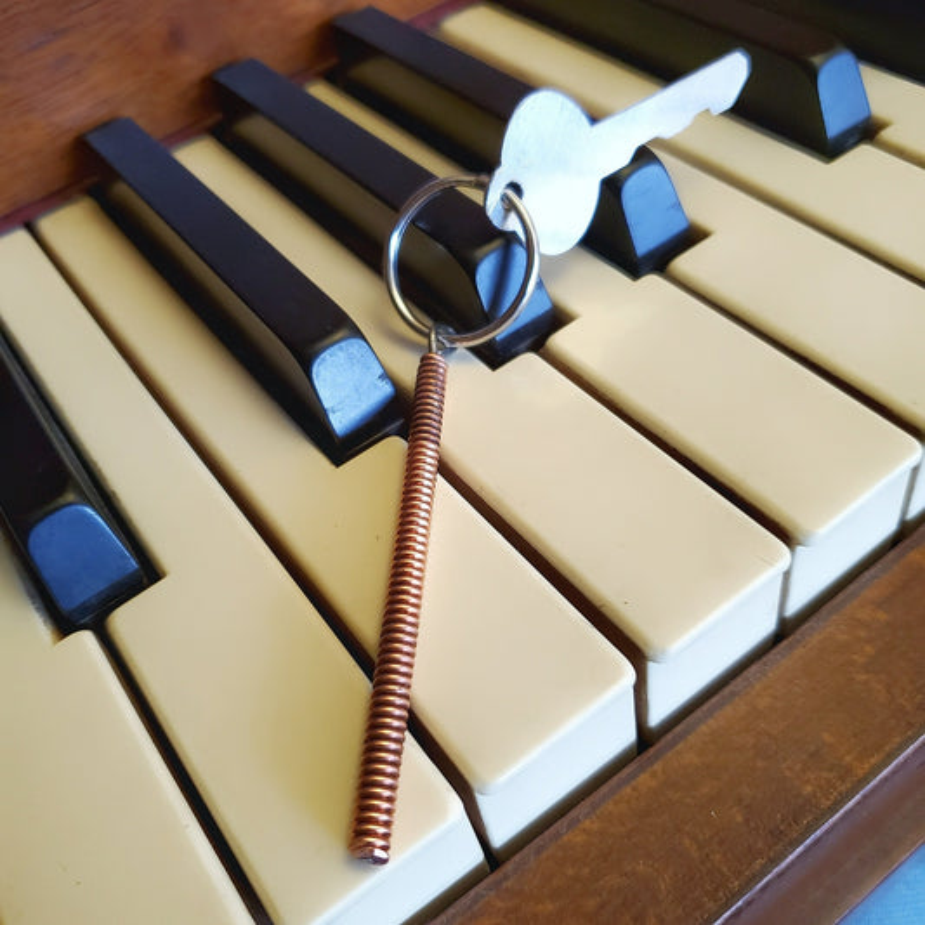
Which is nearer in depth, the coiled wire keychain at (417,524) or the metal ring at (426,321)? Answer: coiled wire keychain
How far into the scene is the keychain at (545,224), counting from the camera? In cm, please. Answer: 25
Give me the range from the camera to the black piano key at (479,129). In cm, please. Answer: 28
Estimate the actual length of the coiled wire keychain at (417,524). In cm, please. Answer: 9
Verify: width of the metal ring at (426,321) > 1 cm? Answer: Yes.
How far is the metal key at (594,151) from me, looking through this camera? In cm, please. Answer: 25
